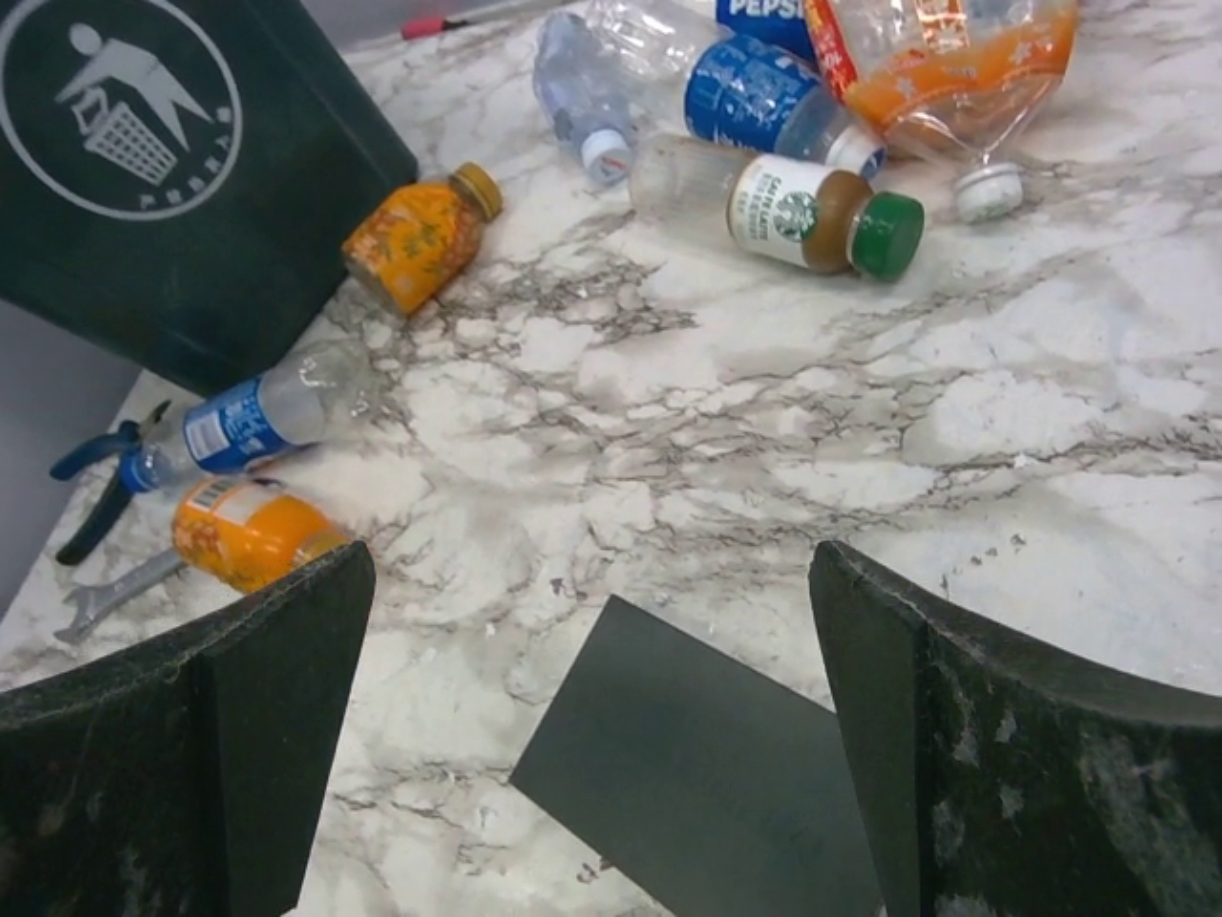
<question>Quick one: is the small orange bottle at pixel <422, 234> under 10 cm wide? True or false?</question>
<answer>true</answer>
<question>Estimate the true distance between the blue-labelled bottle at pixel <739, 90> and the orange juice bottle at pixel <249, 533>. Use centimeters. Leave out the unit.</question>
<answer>38.2</answer>
